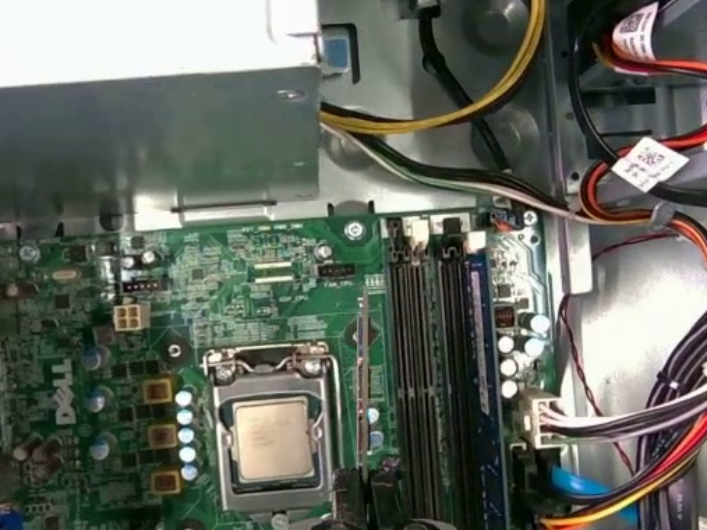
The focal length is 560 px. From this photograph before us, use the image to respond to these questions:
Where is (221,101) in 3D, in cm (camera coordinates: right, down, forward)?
(-2.4, -2.9, 9.9)

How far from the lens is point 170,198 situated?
0.20 metres

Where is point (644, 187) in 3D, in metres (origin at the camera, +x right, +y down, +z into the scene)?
(0.089, -0.024, 0.173)

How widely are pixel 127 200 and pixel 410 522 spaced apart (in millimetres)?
150

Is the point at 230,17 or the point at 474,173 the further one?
the point at 474,173

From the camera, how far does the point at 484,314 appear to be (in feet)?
0.67

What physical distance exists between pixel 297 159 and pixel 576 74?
9.3 cm

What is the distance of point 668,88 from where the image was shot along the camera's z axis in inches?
9.55

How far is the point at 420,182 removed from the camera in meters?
0.22

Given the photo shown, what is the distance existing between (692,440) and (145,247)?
209mm

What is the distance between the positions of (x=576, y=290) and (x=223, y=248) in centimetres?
14.9

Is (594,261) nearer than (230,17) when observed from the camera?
No

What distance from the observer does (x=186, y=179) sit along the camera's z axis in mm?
170

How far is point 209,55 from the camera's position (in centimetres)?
8.4

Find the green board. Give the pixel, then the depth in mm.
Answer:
(70, 296), 219 mm

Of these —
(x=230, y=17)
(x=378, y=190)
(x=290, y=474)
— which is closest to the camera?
(x=230, y=17)

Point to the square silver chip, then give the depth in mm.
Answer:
(271,440), 217 mm

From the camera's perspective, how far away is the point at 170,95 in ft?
0.30

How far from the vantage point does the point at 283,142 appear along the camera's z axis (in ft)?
0.44
